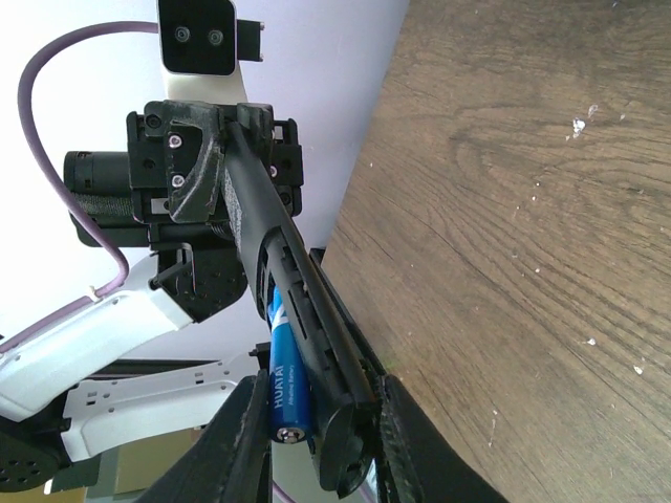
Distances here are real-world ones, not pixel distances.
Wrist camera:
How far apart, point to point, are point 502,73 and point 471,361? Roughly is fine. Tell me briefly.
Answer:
About 0.28 meters apart.
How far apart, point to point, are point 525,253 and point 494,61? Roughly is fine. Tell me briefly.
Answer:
About 0.20 meters apart.
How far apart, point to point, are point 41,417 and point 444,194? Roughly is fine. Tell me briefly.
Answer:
About 0.45 meters apart.
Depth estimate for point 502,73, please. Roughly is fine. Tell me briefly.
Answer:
That's 0.39 meters.
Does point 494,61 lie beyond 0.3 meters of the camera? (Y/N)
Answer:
Y
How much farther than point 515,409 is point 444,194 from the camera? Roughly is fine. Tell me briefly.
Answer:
Approximately 0.11 meters.
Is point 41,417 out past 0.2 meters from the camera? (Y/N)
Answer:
Y
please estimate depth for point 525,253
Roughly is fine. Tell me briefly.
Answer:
Its depth is about 0.35 meters.
